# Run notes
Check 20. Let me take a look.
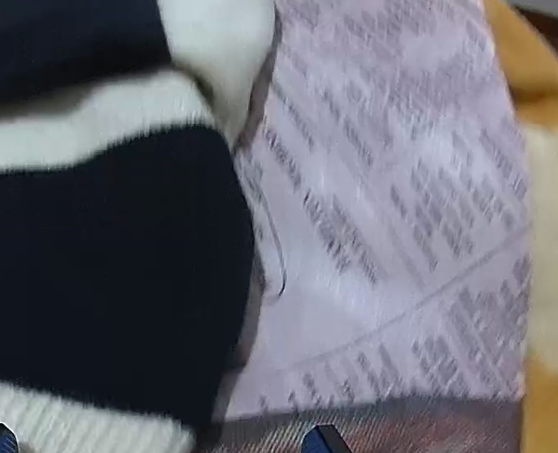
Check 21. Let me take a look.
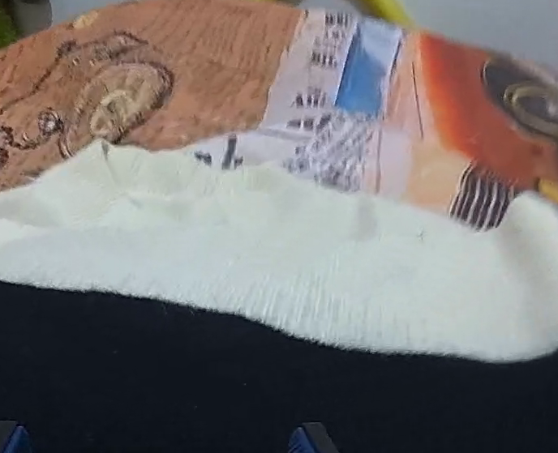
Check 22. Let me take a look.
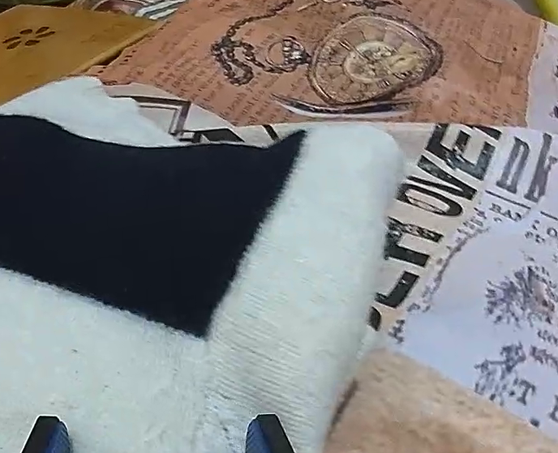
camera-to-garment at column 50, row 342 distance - 12 cm
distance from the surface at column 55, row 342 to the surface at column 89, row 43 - 55 cm
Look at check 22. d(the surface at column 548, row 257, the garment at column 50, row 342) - 20 cm
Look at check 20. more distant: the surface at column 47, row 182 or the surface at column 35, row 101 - the surface at column 35, row 101
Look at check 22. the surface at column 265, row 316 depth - 13 cm
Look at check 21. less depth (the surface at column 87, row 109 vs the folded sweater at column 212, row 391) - the folded sweater at column 212, row 391
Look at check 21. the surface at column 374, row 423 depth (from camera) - 13 cm
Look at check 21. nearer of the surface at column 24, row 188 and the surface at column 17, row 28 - the surface at column 24, row 188
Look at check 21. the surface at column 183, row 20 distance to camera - 57 cm
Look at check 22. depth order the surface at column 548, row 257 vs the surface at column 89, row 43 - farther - the surface at column 89, row 43
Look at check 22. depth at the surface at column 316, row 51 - 47 cm
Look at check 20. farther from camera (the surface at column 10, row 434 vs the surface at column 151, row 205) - the surface at column 151, row 205
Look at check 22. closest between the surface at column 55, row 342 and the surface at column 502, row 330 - the surface at column 55, row 342
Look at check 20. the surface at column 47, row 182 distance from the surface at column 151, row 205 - 4 cm
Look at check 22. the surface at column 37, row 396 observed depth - 11 cm
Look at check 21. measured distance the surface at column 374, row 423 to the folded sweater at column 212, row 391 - 5 cm
